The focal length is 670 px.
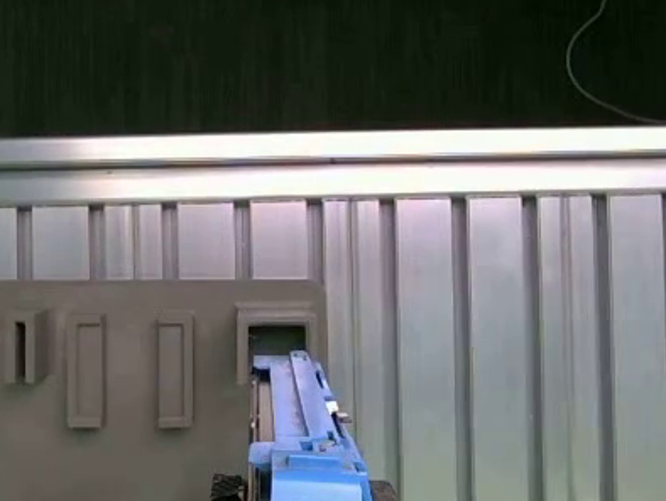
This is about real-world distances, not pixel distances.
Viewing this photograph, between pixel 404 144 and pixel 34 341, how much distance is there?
0.221 metres

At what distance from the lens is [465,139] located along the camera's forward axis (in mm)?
377

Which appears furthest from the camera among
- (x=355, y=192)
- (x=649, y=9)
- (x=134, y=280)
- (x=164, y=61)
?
(x=649, y=9)

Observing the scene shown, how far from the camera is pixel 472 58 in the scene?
1232 millimetres

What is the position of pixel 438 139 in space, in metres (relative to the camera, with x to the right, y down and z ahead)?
(0.058, -0.061, 0.375)

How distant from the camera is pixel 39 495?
0.346m

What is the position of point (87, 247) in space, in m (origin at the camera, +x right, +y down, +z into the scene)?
(-0.134, -0.001, 0.352)

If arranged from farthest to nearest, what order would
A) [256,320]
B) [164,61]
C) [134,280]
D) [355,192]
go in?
1. [164,61]
2. [355,192]
3. [134,280]
4. [256,320]

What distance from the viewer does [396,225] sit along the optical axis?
1.227 ft

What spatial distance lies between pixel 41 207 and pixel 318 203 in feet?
0.497

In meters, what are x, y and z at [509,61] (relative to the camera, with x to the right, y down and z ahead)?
(0.320, -0.345, 1.242)

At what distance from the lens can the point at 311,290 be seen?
0.363m

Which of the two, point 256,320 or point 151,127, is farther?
point 151,127

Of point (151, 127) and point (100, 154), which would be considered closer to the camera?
point (100, 154)

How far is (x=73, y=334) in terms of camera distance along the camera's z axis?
336mm

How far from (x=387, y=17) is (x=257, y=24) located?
23.6 cm

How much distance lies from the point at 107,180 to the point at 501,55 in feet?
3.394

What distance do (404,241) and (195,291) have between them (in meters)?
0.118

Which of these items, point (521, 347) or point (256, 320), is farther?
point (521, 347)

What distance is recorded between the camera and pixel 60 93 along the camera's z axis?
113.7cm

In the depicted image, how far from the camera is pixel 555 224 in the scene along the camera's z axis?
1.265ft

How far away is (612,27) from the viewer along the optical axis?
1.269m

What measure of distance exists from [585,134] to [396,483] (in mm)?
220
